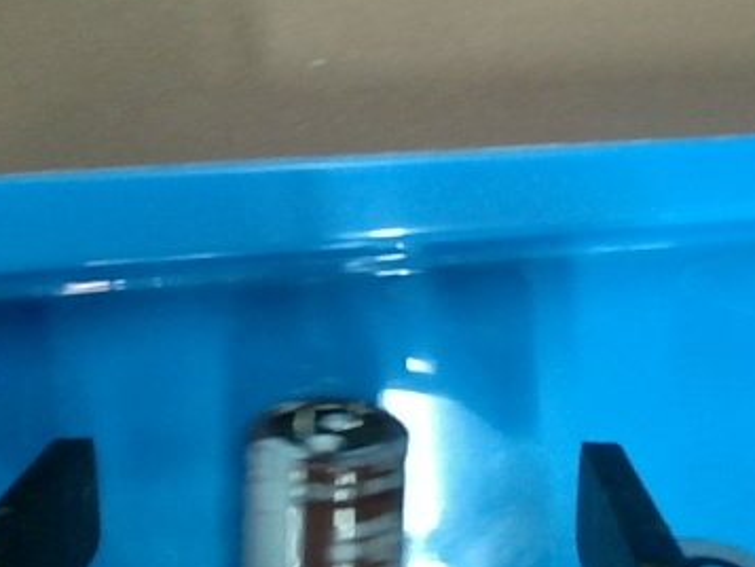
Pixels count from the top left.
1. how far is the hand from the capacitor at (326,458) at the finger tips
3.6cm
